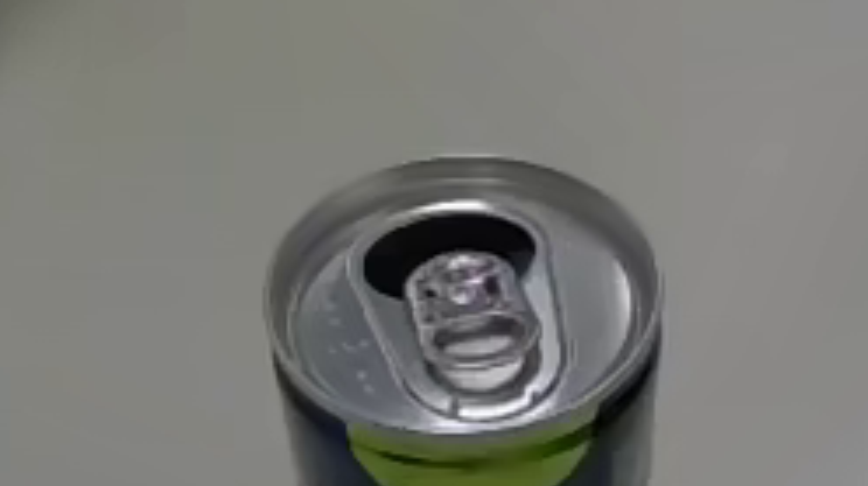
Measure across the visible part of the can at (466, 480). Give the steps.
Actual span ≈ 4.9 cm
Edge pixels: (299, 480), (645, 480)
Apparent span = 645 − 299 = 346 px
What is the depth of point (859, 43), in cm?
38.6
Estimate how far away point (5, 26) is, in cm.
42.4
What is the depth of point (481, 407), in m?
0.172
